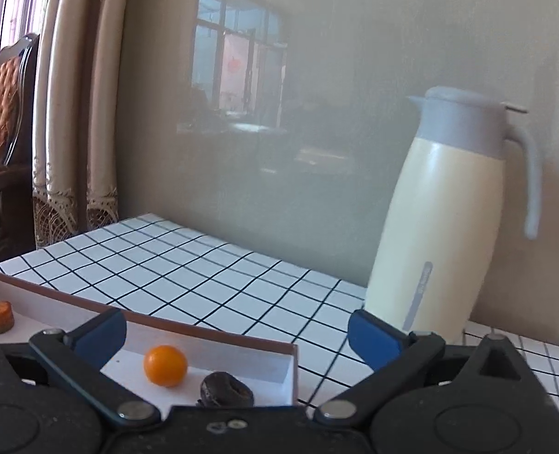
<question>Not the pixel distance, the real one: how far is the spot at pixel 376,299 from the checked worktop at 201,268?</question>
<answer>Approx. 9.4in</answer>
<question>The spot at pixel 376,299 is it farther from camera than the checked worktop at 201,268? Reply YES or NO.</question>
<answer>NO</answer>
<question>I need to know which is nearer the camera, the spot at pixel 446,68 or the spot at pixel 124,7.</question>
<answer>The spot at pixel 446,68</answer>
